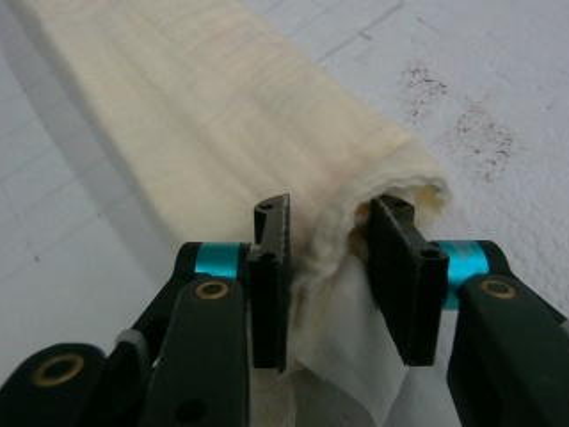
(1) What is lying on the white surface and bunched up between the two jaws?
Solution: Cloth
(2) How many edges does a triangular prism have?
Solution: Nine edges
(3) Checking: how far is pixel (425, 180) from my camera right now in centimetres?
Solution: 10.1 cm
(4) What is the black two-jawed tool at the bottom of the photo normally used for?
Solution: It is used for gripping and holding things.
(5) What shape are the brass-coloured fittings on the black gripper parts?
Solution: Round
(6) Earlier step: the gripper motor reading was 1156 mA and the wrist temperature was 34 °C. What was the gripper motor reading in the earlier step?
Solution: The gripper motor reading was 1156 mA.
